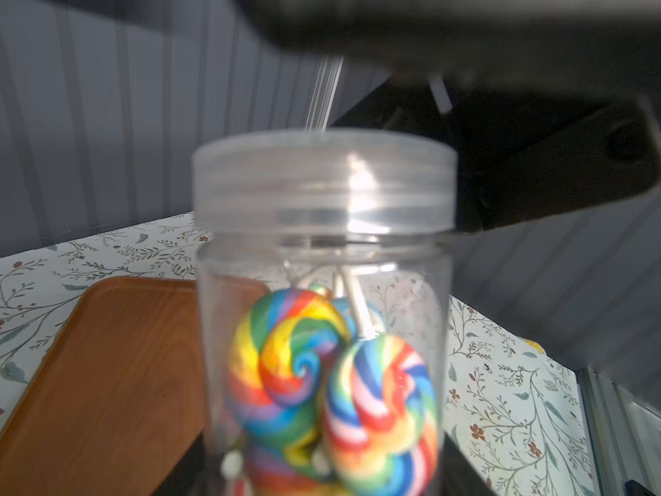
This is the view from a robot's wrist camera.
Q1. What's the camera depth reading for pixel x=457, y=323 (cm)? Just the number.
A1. 51.3

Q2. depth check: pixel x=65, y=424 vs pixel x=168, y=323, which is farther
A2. pixel x=168, y=323

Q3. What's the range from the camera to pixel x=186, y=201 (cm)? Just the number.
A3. 52.4

